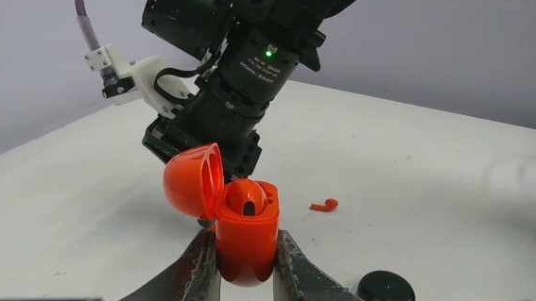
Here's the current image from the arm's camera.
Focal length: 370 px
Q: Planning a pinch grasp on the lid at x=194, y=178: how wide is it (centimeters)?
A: 2.1 cm
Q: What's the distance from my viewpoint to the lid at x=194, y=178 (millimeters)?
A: 116 mm
